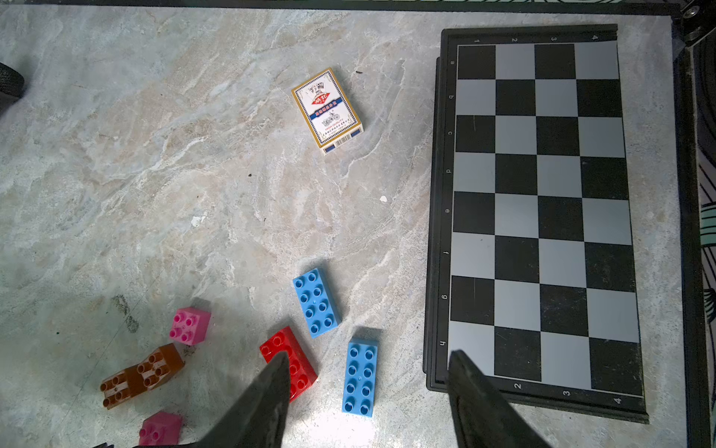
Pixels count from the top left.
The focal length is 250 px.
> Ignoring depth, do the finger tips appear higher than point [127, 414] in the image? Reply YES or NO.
YES.
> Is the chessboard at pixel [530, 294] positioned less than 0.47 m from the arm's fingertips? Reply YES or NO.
YES
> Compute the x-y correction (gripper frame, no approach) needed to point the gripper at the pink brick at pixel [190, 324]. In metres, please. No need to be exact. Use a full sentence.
Move the gripper 0.20 m to the left and 0.14 m down.
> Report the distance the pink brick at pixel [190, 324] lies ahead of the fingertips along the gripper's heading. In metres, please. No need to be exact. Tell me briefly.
Still 0.14 m.
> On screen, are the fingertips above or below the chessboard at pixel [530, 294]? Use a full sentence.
The fingertips appear below the chessboard at pixel [530, 294] in the picture.
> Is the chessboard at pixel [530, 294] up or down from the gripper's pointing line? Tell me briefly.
It's down.
